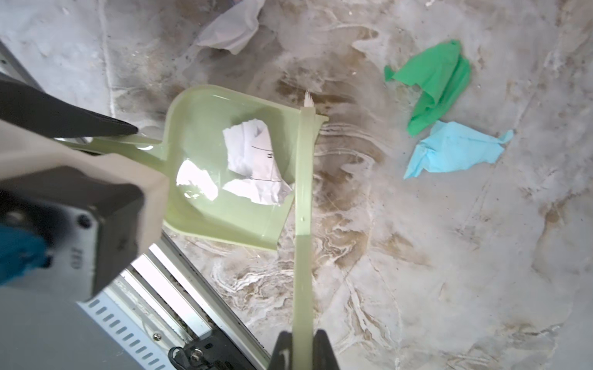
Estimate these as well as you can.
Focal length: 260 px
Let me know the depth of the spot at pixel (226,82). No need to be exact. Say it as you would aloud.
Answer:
nine inches
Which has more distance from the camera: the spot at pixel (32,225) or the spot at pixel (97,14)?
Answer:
the spot at pixel (97,14)
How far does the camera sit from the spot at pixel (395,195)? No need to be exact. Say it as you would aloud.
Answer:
ten inches
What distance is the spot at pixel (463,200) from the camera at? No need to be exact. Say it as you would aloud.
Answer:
nine inches
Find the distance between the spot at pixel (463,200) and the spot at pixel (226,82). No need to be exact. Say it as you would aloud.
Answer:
nine inches
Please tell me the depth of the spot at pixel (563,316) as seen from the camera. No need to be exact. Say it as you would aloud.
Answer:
eleven inches
